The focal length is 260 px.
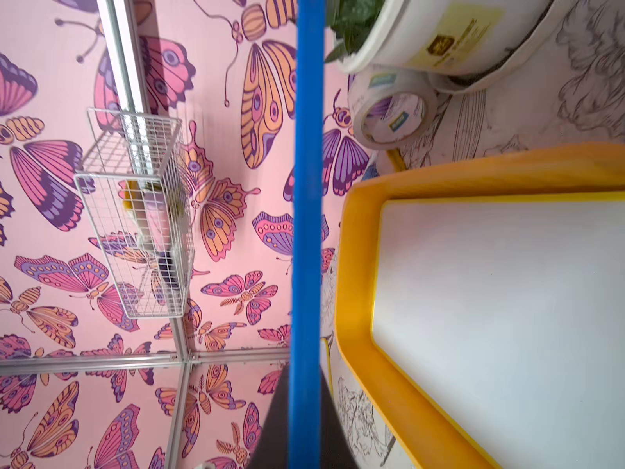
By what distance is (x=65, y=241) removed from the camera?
533 millimetres

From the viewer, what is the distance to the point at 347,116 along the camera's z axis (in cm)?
46.0

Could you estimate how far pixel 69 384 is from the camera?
777mm

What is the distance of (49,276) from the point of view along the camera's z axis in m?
0.585

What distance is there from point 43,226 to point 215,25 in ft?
1.652

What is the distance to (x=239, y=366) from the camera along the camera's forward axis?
0.931m

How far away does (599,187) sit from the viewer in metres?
0.178

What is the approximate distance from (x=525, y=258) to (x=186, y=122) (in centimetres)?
47.0

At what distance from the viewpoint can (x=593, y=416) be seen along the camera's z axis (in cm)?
17.9

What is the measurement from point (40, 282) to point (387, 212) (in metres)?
0.794

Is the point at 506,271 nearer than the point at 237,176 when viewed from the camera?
Yes

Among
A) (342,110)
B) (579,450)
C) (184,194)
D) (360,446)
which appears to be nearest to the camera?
(579,450)

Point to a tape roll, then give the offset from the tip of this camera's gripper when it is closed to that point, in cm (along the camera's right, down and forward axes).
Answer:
(390,109), offset (12.0, -22.3, 30.0)

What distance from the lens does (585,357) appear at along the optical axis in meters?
0.184

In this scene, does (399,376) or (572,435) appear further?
(399,376)

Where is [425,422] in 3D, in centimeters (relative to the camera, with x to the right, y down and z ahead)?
(11.9, 18.5, 28.7)

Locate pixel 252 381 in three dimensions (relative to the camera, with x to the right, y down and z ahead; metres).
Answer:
(-0.210, 0.472, 0.907)

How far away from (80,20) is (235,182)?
0.944 ft
